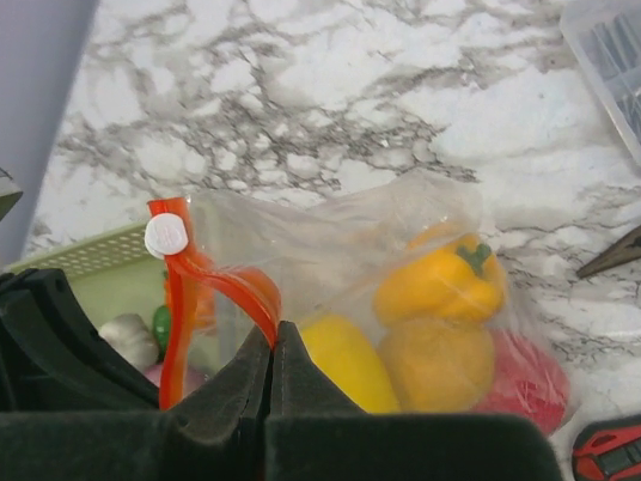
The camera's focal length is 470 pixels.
Prompt: The yellow pepper @ (456,284) length? In cm, please. Tell me briefly.
Response: About 9.0 cm.

Prompt: From this photo, how wide is the yellow pepper @ (456,284)? In cm, please. Tell me briefly.
Response: It's about 4.6 cm across.

Prompt: Tell me the distance between the bag @ (406,308) and the yellow pepper @ (456,284). In cm, please. Tell me briefly.
Response: They're about 3.4 cm apart.

